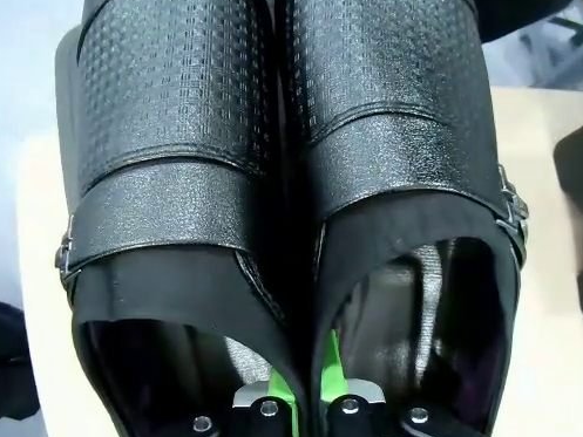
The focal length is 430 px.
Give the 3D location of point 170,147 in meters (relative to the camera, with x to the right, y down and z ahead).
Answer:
(-0.033, -0.020, 0.113)

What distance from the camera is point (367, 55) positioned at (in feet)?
0.404

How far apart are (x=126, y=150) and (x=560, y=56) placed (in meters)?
1.612

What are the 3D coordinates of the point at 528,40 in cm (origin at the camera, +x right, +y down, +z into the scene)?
(86.2, -67.2, 130.6)

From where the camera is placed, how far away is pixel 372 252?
0.105m

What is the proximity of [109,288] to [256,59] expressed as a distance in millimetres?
85

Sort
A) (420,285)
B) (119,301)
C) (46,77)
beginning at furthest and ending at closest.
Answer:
1. (46,77)
2. (420,285)
3. (119,301)

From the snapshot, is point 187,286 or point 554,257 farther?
point 554,257

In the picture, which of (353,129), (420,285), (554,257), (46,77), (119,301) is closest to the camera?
(119,301)

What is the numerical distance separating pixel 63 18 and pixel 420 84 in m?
1.461

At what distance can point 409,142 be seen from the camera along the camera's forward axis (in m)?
0.113

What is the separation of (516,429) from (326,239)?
1.043 feet

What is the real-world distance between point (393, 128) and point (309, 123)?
2.8 centimetres

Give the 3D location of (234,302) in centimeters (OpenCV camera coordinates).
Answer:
(-1.4, 2.1, 10.4)

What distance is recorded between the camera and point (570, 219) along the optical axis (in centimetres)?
33.5

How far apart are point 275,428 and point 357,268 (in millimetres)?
46

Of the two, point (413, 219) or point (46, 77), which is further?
point (46, 77)

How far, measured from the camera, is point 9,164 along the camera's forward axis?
109.7cm

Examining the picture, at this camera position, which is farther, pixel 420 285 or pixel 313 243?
pixel 420 285

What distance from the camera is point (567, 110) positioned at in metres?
0.355

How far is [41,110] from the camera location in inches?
44.36

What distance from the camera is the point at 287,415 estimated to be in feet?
0.345

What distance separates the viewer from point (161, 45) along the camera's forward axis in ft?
0.396
